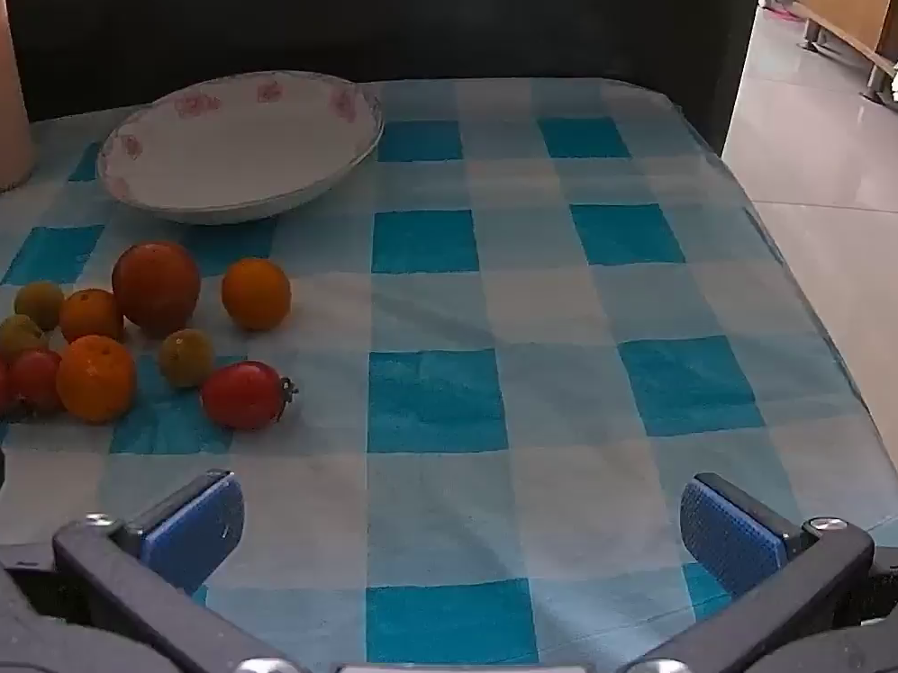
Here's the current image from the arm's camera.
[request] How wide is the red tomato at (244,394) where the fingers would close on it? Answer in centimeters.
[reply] 3.1 cm.
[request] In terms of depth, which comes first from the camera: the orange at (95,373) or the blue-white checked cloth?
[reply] The orange.
